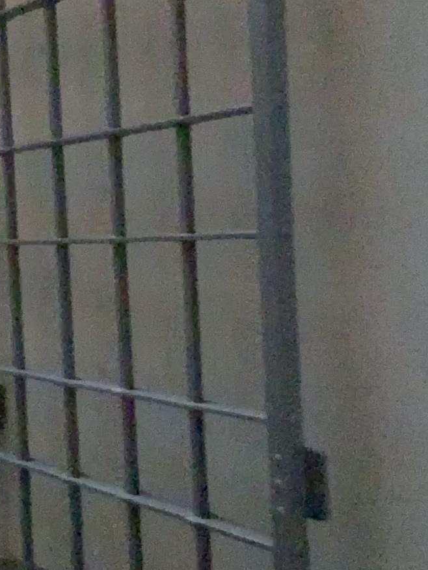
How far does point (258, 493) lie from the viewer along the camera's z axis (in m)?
1.36

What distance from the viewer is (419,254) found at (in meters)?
1.15

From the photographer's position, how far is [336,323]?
4.09ft

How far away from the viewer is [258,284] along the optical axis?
4.13 feet

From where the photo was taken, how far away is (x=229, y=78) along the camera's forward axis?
1.34 m

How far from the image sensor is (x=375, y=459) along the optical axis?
1.23 m

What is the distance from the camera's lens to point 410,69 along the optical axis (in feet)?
3.75

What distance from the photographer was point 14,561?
1872mm

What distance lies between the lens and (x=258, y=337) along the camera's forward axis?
1.27 meters
